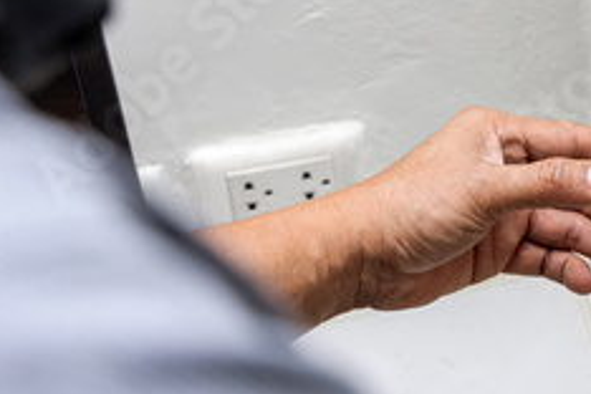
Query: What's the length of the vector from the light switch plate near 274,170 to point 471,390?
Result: approx. 0.22 meters
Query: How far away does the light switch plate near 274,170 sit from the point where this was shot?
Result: approx. 1.37 meters
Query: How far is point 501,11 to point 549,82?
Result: approx. 0.07 meters
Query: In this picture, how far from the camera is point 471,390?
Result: approx. 1.34 meters
